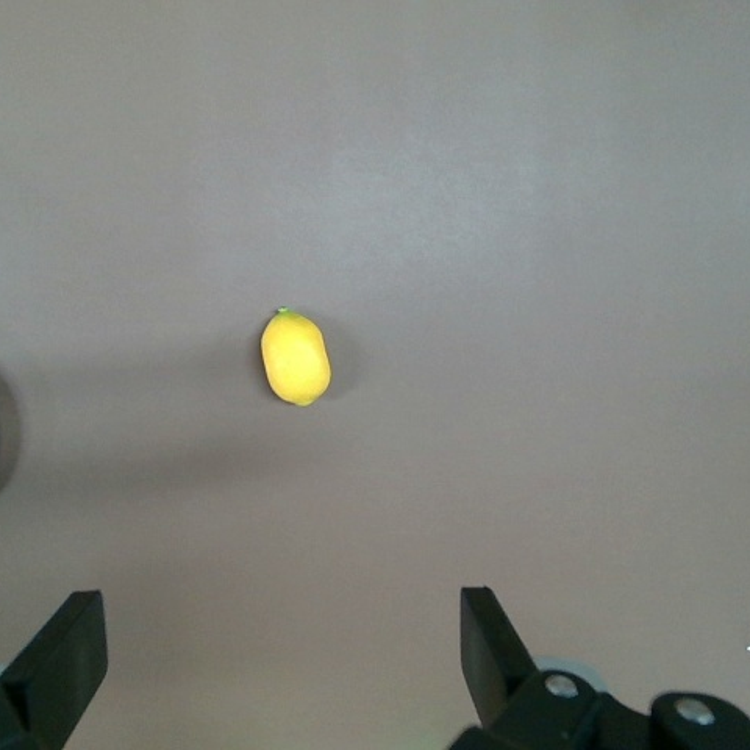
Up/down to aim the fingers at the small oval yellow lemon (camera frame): up
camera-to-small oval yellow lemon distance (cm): 54.2
